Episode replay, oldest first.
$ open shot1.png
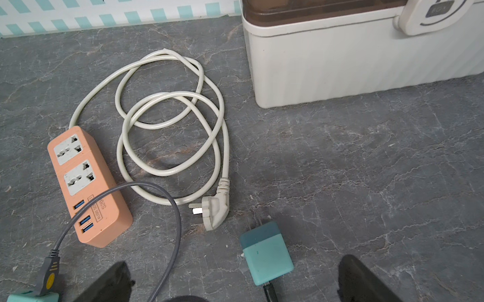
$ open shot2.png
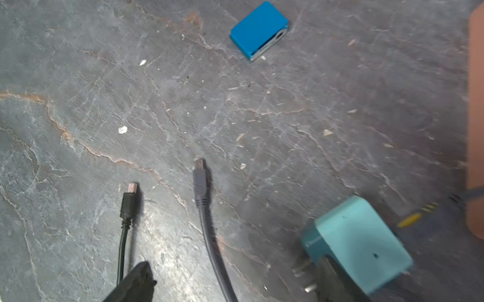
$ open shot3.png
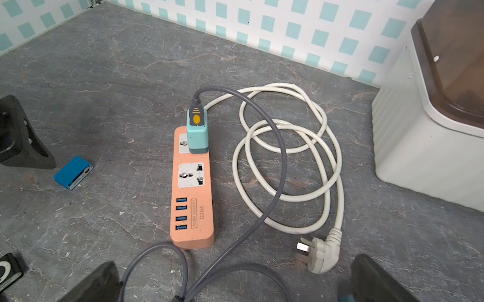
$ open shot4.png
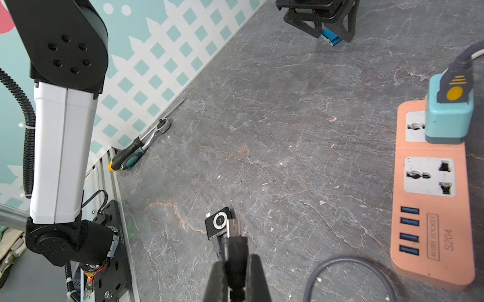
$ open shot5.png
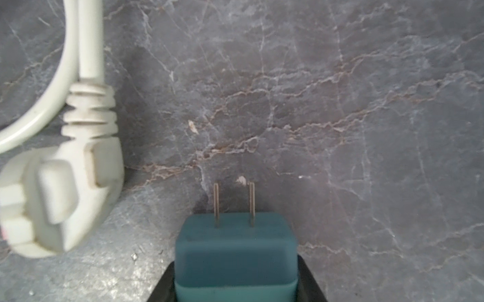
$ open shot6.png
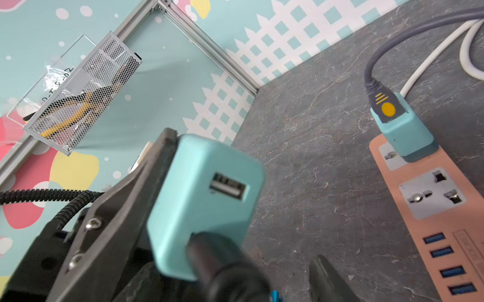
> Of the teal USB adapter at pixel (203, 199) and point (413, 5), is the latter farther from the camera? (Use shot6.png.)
yep
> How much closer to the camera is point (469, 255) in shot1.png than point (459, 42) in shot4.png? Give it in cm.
5.2 cm
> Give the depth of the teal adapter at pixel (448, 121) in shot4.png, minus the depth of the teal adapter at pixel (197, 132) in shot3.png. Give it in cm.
-8.9 cm
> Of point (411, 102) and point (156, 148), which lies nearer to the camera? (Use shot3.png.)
point (411, 102)
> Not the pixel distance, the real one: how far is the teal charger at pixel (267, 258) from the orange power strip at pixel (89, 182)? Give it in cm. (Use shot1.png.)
approx. 22.7 cm
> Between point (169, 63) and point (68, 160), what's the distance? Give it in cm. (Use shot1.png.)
approx. 21.6 cm
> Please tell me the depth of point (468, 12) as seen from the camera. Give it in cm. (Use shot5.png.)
approx. 10.1 cm
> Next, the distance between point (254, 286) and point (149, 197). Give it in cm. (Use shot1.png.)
approx. 15.4 cm
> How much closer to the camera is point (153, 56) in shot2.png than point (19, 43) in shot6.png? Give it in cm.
31.3 cm
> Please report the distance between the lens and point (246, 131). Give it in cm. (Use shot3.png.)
approx. 38.1 cm
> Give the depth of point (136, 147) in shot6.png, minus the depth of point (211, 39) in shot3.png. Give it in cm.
8.2 cm
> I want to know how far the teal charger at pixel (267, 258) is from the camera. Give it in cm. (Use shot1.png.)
approx. 22.6 cm
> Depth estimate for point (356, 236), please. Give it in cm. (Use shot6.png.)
approx. 24.5 cm
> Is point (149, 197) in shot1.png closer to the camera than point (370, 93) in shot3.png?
yep
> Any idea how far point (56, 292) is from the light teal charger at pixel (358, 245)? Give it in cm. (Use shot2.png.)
approx. 22.0 cm
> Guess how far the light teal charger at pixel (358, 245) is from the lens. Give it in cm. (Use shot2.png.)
approx. 13.5 cm
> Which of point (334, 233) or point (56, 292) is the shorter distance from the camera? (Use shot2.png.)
point (334, 233)
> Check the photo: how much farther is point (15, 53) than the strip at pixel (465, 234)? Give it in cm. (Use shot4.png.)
approx. 27.1 cm
